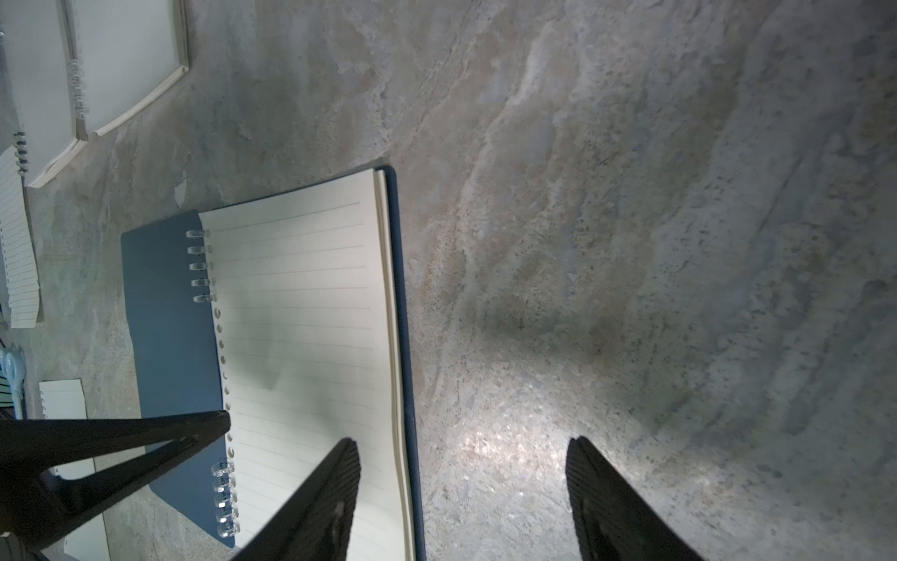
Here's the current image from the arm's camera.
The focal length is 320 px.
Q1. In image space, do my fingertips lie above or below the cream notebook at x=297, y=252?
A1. below

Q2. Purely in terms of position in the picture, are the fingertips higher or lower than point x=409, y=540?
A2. higher

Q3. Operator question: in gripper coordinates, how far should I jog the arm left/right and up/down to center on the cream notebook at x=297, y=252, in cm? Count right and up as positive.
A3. [-9.0, 2.1]

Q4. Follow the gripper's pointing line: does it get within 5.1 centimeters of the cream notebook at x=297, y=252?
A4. nope

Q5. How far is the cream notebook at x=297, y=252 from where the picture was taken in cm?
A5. 17.7

